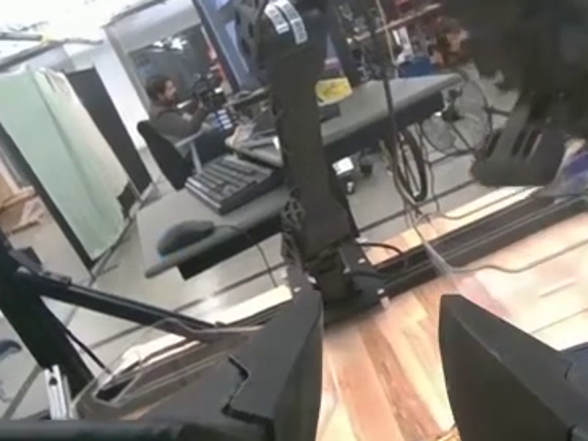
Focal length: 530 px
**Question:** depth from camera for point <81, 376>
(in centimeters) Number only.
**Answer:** 69.9

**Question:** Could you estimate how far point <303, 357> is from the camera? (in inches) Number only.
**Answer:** 3.0

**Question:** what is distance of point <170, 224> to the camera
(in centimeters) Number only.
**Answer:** 124.7

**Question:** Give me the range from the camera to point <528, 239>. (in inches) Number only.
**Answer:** 27.6

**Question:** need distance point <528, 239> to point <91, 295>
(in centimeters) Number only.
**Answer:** 57.9

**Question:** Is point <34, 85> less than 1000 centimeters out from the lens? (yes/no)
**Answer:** Yes

